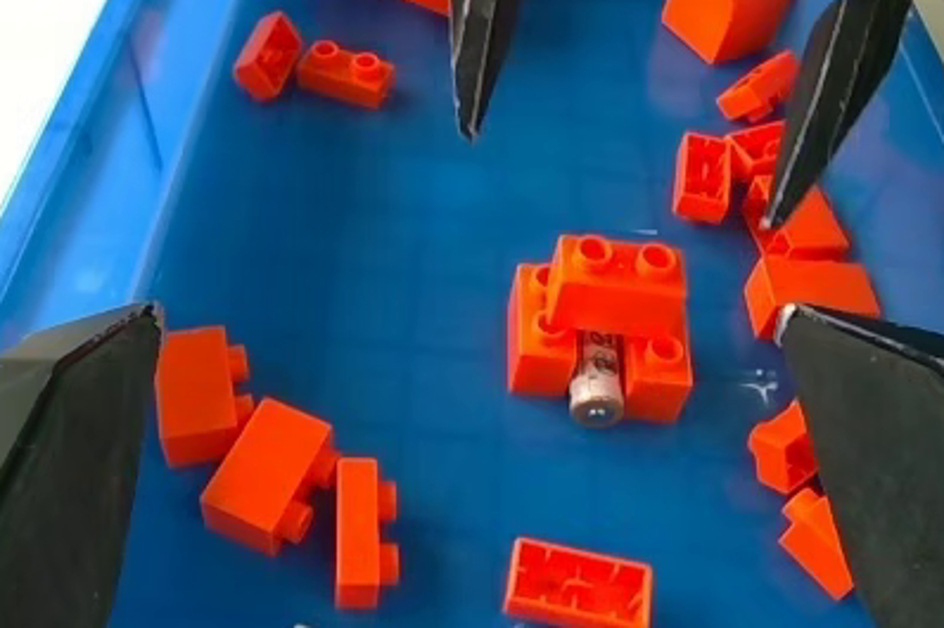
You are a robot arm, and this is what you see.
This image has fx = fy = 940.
(1) With image x growing to the right, if the target is the battery at (598, 375) and the gripper is at the orange brick at (283, 453), is the error (target x minus gripper x) negative or positive?
Solution: positive
(2) To keep the orange brick at (283, 453) from colliding with the battery at (598, 375), which sideways direction in the image should it not be moved, right or left?
Solution: right
